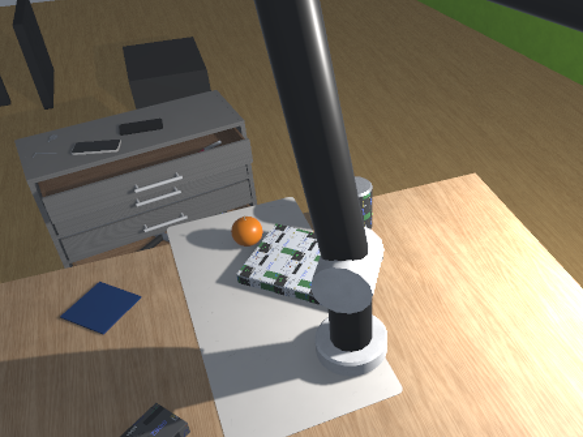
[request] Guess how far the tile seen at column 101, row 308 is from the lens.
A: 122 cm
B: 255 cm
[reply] A
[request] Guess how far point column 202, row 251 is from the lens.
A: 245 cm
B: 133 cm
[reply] B
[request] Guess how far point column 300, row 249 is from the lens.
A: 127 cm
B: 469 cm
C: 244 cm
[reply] A
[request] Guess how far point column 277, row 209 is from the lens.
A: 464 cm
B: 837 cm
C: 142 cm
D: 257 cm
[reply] C
